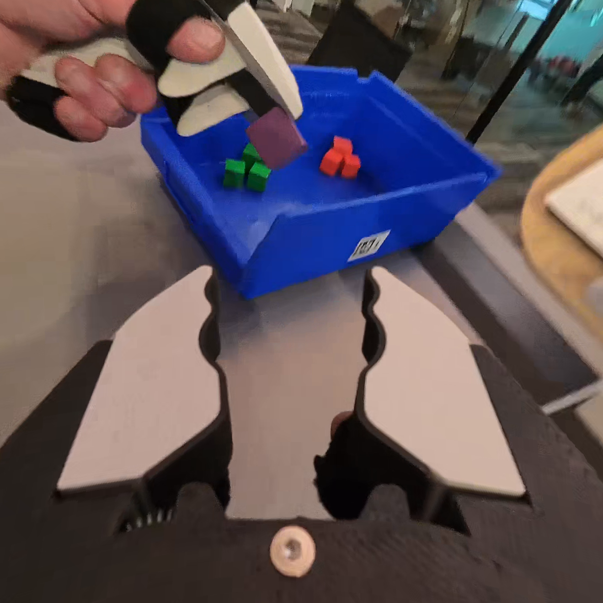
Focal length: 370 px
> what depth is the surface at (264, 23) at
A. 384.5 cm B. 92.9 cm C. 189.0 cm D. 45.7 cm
A. 384.5 cm
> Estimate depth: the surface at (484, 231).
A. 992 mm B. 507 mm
B. 507 mm
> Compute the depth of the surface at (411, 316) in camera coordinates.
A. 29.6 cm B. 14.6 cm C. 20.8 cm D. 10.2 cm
D. 10.2 cm
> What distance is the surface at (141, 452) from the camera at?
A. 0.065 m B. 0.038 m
A. 0.065 m
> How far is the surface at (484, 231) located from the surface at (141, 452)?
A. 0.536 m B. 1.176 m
A. 0.536 m
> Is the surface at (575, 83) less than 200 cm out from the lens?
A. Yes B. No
B. No
